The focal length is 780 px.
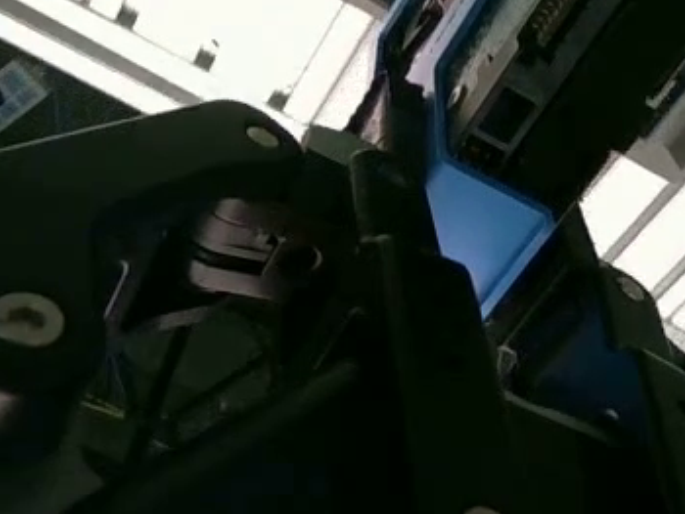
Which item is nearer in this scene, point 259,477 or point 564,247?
point 259,477

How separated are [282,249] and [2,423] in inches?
1.94

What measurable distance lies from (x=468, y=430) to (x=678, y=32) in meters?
0.066

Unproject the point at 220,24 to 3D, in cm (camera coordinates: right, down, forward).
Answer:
(-5.7, -11.0, 36.7)

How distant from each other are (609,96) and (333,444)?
0.216ft

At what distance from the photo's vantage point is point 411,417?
0.071m

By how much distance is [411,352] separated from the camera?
0.259ft

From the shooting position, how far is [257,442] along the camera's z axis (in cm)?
7.3

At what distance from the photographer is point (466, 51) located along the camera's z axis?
0.445 feet

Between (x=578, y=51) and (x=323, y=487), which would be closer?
(x=323, y=487)

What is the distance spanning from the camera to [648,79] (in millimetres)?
107

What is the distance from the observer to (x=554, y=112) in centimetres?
11.2

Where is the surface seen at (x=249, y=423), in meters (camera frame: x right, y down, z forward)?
(-0.008, 0.015, 0.074)

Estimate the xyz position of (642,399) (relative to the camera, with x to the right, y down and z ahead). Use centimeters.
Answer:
(3.7, 1.8, 9.4)

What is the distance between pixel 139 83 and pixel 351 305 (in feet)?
1.062

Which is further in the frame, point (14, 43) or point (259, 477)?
point (14, 43)

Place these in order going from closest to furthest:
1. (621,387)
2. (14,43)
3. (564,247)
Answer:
1. (621,387)
2. (564,247)
3. (14,43)

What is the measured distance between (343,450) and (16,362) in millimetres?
30

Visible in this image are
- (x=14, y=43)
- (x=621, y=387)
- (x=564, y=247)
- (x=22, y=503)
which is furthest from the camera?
(x=14, y=43)

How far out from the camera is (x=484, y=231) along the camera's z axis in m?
0.120

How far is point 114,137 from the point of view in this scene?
0.094m

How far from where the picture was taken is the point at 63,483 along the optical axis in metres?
0.068

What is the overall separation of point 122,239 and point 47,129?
1.321 m
